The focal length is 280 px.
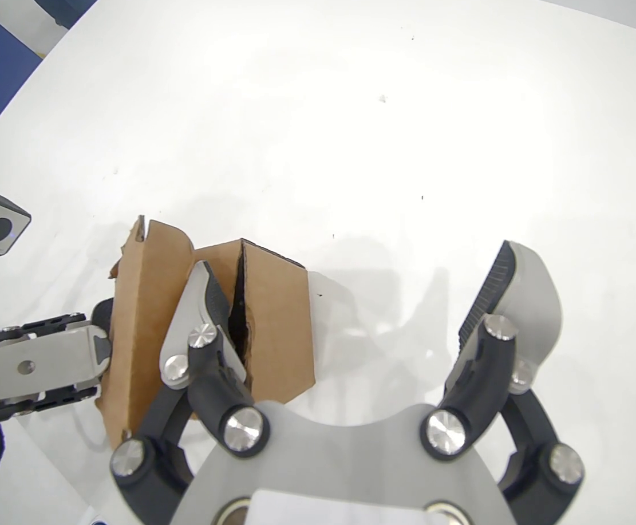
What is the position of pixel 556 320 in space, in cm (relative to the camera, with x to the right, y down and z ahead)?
(6.5, 1.6, 7.0)

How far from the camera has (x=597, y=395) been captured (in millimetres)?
157

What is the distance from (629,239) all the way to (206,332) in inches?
10.74

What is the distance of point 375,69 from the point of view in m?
0.253

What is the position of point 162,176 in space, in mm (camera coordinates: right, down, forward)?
(-151, -84, 274)

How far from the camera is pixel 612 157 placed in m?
0.186

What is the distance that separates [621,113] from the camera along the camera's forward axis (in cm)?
19.1

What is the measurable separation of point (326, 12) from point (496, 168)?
0.849ft

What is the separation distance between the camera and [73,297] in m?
0.259

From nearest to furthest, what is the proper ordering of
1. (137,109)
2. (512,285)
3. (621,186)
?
(512,285)
(621,186)
(137,109)

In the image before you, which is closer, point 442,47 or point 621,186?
point 621,186

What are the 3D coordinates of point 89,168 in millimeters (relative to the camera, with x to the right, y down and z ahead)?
(-247, -101, 299)

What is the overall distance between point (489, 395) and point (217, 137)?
11.62 inches

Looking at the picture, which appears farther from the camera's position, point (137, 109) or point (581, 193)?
point (137, 109)

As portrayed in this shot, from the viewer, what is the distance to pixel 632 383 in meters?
0.153

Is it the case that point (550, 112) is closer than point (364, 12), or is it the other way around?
point (550, 112)

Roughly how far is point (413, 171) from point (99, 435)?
32.7cm

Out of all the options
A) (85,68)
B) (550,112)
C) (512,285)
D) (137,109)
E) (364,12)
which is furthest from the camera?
(85,68)

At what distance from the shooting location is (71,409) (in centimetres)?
23.1

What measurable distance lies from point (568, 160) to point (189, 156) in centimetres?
33.4

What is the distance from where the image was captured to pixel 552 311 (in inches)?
2.77

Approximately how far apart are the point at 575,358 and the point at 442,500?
187mm

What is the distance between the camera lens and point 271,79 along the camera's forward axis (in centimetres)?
27.8
